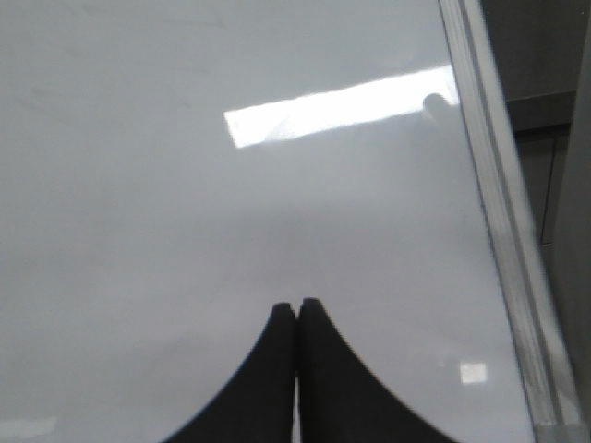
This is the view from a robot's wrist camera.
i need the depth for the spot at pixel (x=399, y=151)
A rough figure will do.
0.23 m.

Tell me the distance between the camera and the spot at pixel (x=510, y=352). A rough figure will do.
0.20 m.

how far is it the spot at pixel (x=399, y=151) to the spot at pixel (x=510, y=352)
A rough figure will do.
0.11 m.

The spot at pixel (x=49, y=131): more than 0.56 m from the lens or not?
Nope.

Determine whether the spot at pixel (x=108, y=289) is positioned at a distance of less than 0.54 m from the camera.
Yep.

